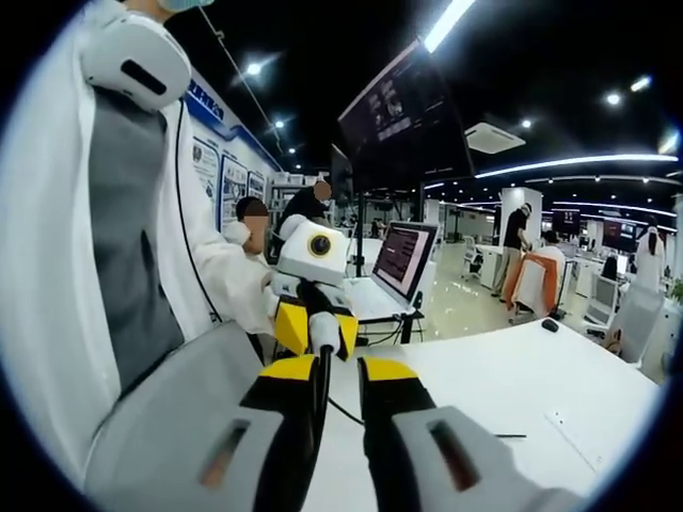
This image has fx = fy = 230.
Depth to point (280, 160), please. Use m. 4.624
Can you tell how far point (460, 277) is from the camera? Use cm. 429.0
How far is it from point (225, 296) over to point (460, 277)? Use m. 4.839
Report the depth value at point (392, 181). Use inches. 27.6
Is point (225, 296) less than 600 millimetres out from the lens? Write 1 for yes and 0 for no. 1
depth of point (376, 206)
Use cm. 467.2
